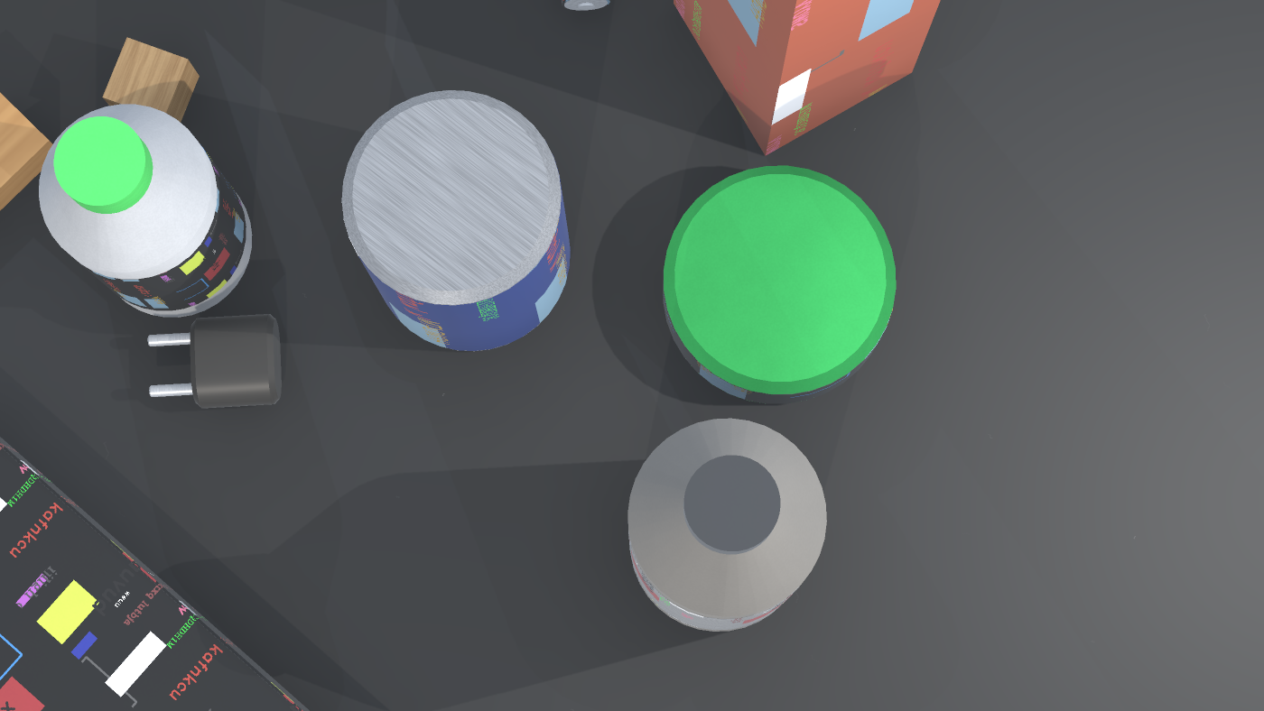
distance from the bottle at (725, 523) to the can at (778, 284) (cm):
16
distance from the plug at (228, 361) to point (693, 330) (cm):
17
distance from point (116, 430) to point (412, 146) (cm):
18
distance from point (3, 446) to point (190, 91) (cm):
15
